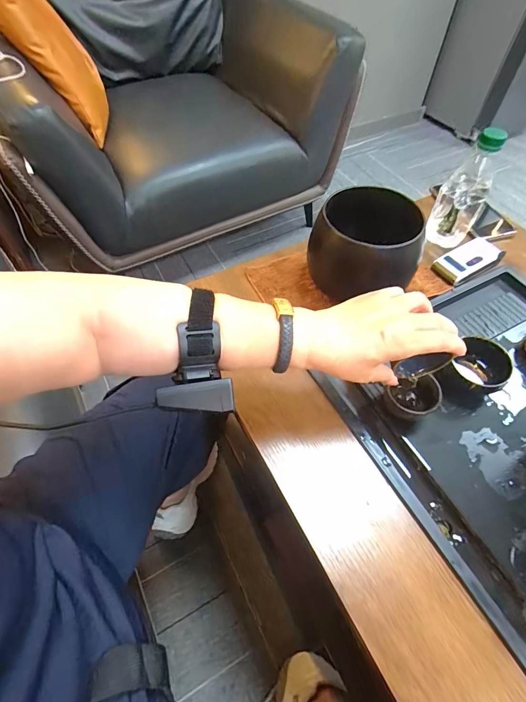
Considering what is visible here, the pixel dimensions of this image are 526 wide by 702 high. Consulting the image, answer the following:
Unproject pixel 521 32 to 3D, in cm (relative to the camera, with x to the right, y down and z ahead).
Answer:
(114.8, -141.5, 161.3)

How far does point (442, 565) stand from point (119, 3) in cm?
153.6

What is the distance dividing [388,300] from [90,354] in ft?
0.89

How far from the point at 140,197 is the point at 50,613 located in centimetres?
100.5

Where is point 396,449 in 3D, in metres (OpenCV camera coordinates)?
(0.159, 0.117, 0.433)

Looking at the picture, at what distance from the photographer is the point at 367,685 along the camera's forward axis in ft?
1.88

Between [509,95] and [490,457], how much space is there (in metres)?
2.13

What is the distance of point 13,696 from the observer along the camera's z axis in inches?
6.77

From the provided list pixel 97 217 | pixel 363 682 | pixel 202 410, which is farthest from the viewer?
pixel 97 217

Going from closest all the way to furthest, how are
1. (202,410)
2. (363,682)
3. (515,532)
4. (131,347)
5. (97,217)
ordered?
(131,347)
(202,410)
(515,532)
(363,682)
(97,217)

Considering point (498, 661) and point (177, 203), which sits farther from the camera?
point (177, 203)

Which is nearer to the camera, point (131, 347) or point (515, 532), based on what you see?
point (131, 347)

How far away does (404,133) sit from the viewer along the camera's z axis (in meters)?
1.94

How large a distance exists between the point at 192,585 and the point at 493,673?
630mm

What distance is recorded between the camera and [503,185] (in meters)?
1.62

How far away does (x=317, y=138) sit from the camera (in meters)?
1.23

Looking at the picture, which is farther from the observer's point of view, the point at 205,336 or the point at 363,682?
the point at 363,682

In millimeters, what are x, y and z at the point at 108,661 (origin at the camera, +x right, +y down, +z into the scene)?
(-119, 238, 279)

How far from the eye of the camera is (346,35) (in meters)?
0.99

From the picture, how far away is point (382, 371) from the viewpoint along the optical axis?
36.9cm

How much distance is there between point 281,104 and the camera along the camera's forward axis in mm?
1371

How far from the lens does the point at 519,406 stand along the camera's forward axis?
45.2cm

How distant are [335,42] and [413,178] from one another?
94.8cm
